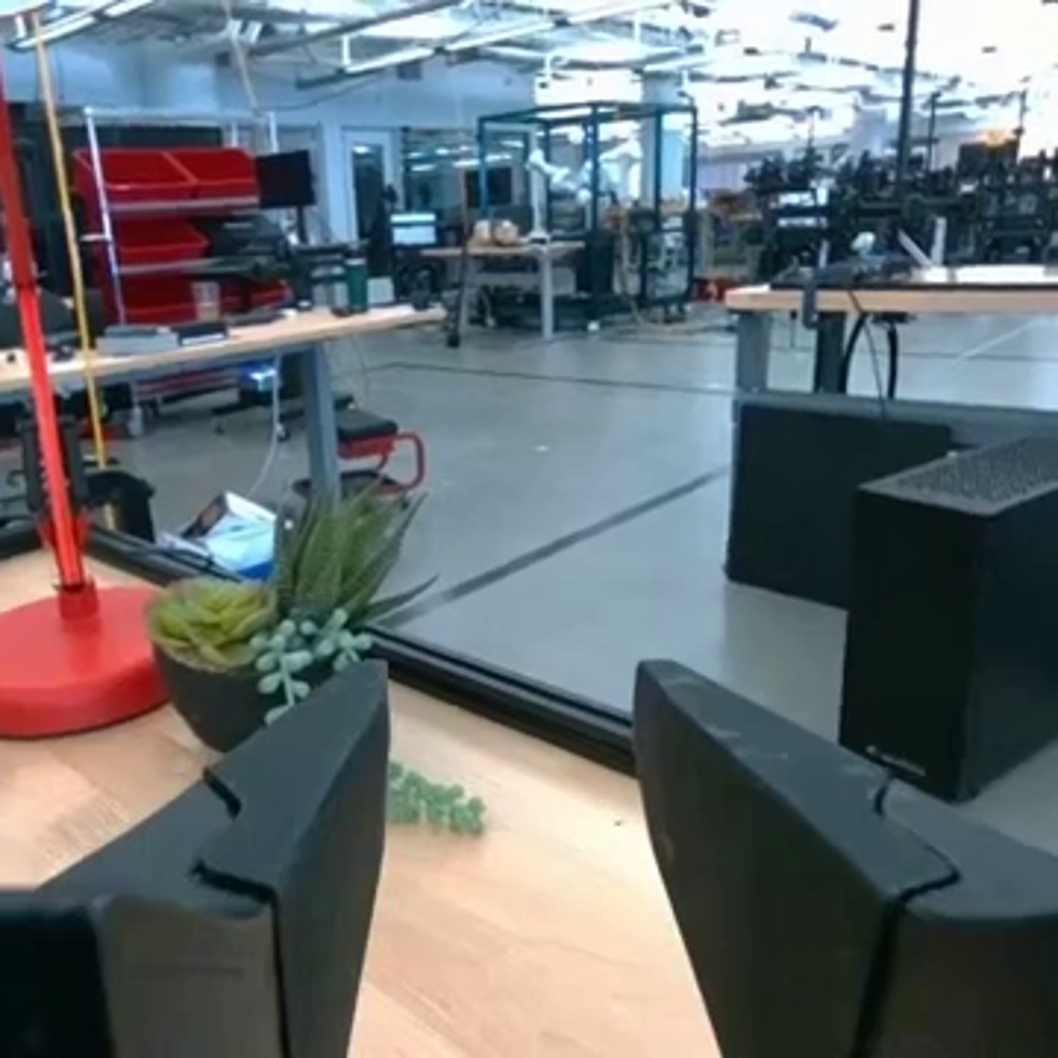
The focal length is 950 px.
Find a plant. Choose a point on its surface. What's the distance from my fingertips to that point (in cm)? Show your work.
Where the fingertips would meet: at (508, 695), depth ≈ 10.9 cm
Plant: at (213, 615), depth ≈ 43.7 cm
Forward = object depth - fingertip depth = 43.7 - 10.9 = 32.8 cm
Right of the fingertips ≈ -10.4 cm
Down from the fingertips ≈ 1.9 cm
Total distance = √(forward² + right² + down²) = √(32.8² + (-10.4)² + 1.9²) = 34.5 cm
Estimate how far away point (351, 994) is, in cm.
8.5
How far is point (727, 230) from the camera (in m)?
4.770
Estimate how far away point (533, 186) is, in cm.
487.5
